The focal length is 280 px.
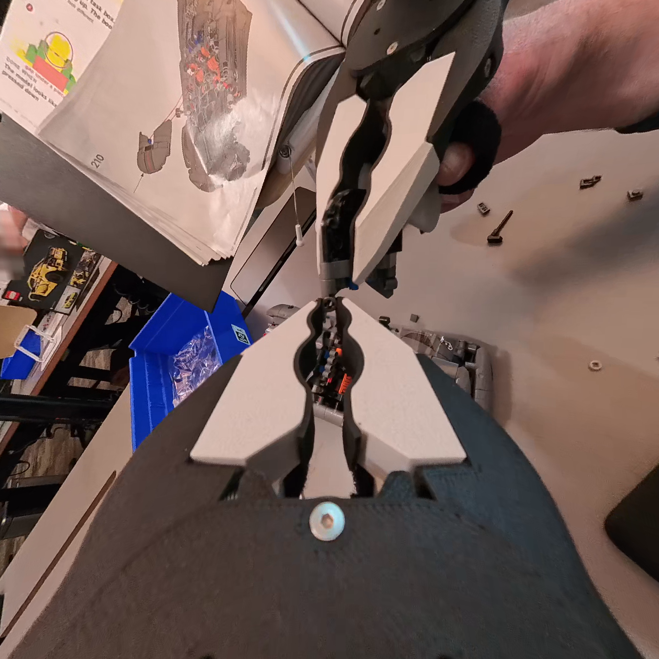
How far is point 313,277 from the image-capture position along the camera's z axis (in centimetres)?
45.9

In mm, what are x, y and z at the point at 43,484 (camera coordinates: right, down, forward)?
(-2405, 1303, 2324)

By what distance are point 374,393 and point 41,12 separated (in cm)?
48.0

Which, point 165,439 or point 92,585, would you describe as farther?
point 165,439

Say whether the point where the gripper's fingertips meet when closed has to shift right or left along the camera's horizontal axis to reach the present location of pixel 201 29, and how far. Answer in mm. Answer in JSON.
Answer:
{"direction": "left", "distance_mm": 113}

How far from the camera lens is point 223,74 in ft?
0.814

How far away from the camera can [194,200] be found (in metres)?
0.294

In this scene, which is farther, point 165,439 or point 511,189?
point 511,189

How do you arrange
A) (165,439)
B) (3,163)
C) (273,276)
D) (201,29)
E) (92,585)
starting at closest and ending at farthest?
(92,585)
(165,439)
(201,29)
(3,163)
(273,276)

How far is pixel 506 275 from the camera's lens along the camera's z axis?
0.963 feet

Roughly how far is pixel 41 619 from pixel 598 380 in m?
0.325

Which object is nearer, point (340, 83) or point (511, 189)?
point (340, 83)

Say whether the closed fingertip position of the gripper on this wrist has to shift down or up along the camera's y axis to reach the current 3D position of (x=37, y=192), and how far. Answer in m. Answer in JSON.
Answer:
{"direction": "up", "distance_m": 0.144}

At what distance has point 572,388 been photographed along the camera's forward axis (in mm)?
236

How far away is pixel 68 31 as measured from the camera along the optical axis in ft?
0.895

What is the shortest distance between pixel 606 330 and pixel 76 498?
98.0 centimetres

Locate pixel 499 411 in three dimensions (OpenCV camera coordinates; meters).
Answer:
(0.160, 0.077, 0.260)

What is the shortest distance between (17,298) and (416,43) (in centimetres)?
204.1

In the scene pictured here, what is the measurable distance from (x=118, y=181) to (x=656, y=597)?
55.4cm

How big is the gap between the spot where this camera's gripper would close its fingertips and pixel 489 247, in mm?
254

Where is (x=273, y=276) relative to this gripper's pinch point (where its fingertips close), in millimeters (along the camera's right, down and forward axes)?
(-108, -87, 382)

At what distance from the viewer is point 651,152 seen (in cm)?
25.6

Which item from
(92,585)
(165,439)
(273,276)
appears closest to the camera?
(92,585)

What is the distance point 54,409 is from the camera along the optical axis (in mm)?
692

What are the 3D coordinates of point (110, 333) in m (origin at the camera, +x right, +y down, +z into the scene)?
(-1.576, 0.026, 1.985)

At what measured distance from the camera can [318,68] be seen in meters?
0.246

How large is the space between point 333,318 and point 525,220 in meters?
0.237
